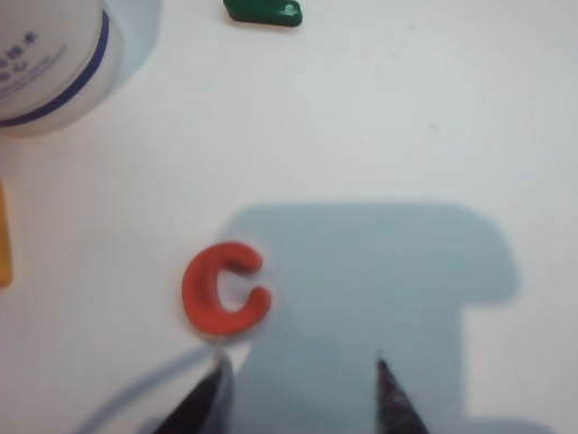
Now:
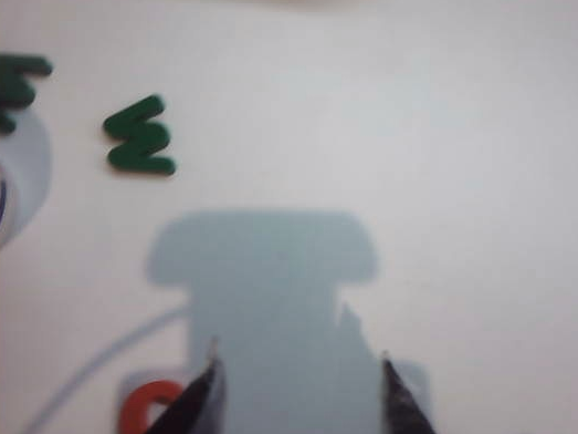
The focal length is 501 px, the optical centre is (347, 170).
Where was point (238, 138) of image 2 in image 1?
out of view
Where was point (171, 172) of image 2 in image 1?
[296, 23]
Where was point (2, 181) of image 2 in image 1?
[104, 15]
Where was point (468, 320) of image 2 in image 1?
out of view
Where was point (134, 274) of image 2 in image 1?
[248, 140]
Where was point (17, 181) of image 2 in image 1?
[122, 29]
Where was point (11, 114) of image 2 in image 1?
out of view
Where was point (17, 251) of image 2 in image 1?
[118, 107]
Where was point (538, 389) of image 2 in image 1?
out of view
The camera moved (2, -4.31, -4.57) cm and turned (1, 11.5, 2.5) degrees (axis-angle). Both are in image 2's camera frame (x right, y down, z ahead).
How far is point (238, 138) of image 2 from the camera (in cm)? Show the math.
In image 1: out of view, so can't triangulate
Depth ≈ 20.8 cm
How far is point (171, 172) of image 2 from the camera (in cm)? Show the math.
In image 1: (296, 23)
Lens distortion: small
Without the rotation = (296, 23) rotated by (-1, -11.5, -2.5) degrees = (185, 31)
Parallax in y = 31 − 172 = -141 px
Pixels from centre = 31 − 170 = -139 px
Depth = (focal length × move down − pixels from centre × move ahead) / parallax = (501 × (-4.31) − (-139) × (-4.57)) / (-141) = (-2159.31 − 635.23) / (-141) = -2794.54 / (-141) = 19.8 cm
